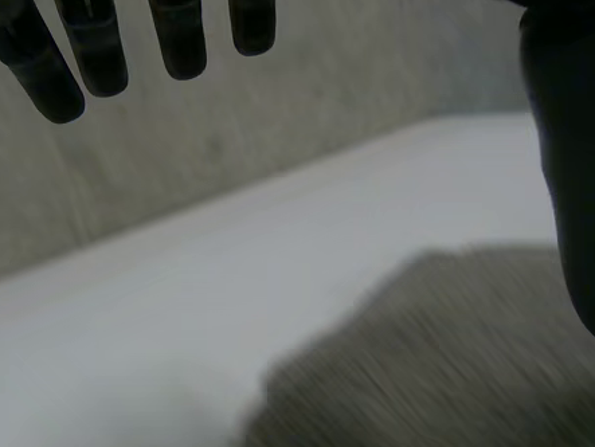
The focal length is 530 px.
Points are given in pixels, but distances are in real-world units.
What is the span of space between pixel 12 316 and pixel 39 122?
25.5 cm

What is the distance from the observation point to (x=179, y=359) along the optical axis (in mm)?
325

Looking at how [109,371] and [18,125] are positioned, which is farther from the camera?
[18,125]

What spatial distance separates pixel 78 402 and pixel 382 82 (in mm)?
764

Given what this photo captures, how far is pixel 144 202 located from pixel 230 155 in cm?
14.5

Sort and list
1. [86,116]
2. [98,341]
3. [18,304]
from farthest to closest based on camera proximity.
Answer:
1. [86,116]
2. [18,304]
3. [98,341]

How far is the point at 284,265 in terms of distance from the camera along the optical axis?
43.8 cm

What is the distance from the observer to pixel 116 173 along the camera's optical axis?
2.208 feet

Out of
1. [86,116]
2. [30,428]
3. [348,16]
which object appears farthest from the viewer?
[348,16]

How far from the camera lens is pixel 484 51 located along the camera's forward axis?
3.492 feet

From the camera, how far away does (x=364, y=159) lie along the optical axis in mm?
812

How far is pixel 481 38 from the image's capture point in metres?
1.055

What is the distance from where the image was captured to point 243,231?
1.827ft

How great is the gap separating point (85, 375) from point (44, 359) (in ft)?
0.183

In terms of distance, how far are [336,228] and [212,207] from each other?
0.248 m

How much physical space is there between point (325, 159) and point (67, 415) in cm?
63.0

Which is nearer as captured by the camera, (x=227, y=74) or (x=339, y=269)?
(x=339, y=269)

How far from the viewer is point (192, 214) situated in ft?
2.285

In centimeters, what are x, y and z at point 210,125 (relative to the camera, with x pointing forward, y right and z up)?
(74.4, -12.4, 13.8)

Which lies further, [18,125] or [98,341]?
[18,125]

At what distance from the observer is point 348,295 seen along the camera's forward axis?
1.189 ft

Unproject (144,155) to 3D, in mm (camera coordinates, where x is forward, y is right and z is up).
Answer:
(692, -203, 91)

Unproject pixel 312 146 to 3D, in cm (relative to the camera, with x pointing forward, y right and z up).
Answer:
(85.3, 2.3, 12.2)
